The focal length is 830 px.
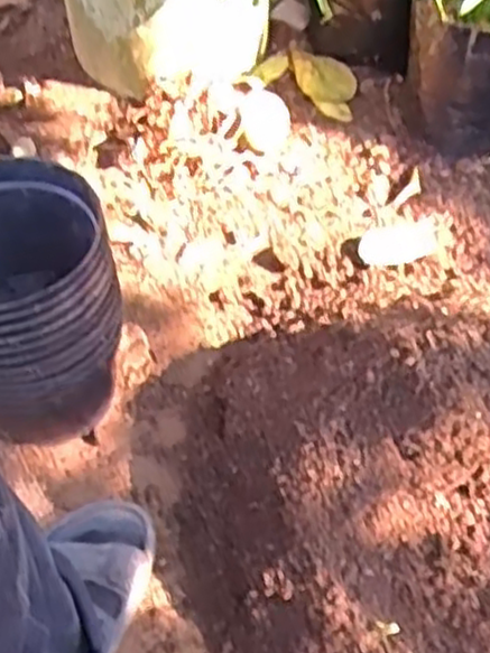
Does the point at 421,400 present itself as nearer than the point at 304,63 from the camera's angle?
Yes

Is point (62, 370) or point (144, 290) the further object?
point (144, 290)

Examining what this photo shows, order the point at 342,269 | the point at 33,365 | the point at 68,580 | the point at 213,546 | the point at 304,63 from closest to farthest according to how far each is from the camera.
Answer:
1. the point at 68,580
2. the point at 33,365
3. the point at 213,546
4. the point at 342,269
5. the point at 304,63

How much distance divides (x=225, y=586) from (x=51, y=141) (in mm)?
616

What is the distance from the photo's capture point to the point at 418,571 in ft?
2.258

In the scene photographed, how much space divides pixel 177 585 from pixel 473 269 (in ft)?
1.597

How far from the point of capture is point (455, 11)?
3.073 feet

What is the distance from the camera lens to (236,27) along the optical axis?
1.063 metres

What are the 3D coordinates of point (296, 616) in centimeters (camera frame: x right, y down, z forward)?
(4.3, 24.1, 67.8)

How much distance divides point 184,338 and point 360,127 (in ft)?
1.258

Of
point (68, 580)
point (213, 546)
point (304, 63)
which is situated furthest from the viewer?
point (304, 63)

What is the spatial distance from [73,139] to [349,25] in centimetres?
38.5

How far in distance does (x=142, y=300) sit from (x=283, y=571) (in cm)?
37.9

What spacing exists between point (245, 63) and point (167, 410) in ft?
1.691

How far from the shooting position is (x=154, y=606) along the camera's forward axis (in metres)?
0.759

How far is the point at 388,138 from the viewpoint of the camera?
1062 millimetres

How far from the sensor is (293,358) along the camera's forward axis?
0.808 meters

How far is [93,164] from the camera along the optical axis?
41.46 inches

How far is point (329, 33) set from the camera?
1.102 meters

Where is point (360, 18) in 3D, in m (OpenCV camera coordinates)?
(0.149, -0.395, 1.084)

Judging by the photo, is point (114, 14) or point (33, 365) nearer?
point (33, 365)

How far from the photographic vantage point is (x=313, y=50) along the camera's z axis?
1.124 meters

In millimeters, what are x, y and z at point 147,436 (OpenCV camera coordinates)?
(-100, 113, 849)
